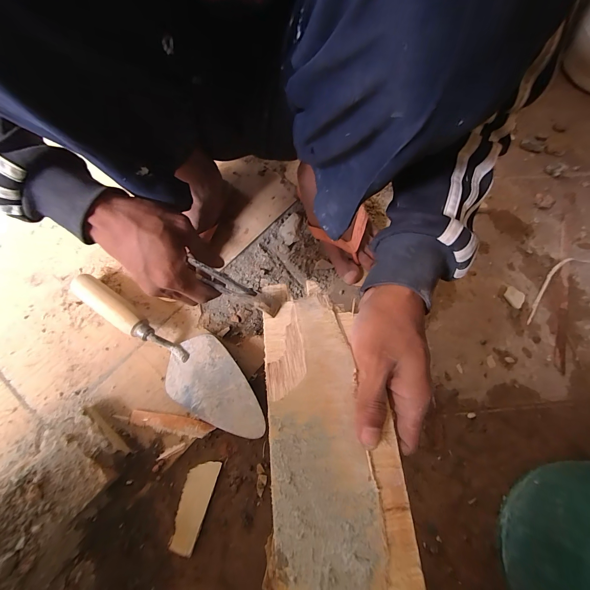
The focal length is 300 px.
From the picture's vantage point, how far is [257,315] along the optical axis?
444 millimetres

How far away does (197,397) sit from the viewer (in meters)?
0.37

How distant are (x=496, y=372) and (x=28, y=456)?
2.027 feet

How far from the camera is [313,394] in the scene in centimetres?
22.0

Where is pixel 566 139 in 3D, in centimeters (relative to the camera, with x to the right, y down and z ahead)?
(53.8, -30.8, 59.0)

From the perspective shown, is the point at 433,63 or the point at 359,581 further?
the point at 359,581

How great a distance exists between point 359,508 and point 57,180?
32.4cm

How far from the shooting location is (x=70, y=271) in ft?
1.46

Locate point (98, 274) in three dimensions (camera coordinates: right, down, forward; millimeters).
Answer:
(-295, -30, 448)

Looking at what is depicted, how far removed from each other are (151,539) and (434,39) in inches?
19.29

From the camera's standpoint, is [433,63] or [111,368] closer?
[433,63]

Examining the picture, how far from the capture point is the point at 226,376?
1.230 feet

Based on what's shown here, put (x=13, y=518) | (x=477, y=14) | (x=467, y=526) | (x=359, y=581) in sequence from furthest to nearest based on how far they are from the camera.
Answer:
(x=467, y=526) → (x=13, y=518) → (x=359, y=581) → (x=477, y=14)

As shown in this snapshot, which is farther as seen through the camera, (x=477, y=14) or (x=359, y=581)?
(x=359, y=581)

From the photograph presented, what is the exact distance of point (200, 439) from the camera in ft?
1.24

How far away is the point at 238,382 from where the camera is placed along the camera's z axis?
36.6 centimetres

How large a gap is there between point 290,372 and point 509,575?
0.34 m

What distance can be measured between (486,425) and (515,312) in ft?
0.59

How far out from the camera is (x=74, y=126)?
179mm

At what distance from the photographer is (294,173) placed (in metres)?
0.53

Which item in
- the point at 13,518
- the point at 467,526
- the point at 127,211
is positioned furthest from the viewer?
the point at 467,526

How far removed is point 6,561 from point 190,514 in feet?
0.53

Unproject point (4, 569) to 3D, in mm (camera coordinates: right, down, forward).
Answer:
(-269, 255, 277)
